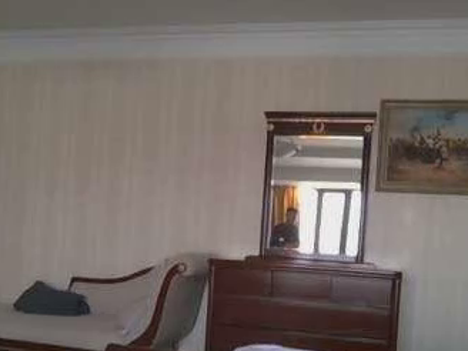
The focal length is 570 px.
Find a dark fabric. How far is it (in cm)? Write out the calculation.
Pixel: (42, 298)
Endpoints: (20, 296), (86, 301)
Size in pixels = sqrt((86 - 20)**2 + (301 - 296)**2) = 66 px
Physical size ~ 45.1 cm
Distance from the camera = focal length * physical size / size in pixels = 570 * 45.1 / 66 = 389.5 cm
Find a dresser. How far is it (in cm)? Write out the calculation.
Pixel: (337, 308)
Endpoints: (209, 303), (397, 315)
Size in pixels = sqrt((397 - 209)**2 + (315 - 303)**2) = 188 px
Physical size ~ 110.8 cm
Distance from the camera = focal length * physical size / size in pixels = 570 * 110.8 / 188 = 335.9 cm
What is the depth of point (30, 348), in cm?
348.7
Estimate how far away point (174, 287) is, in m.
3.29
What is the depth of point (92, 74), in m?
4.11
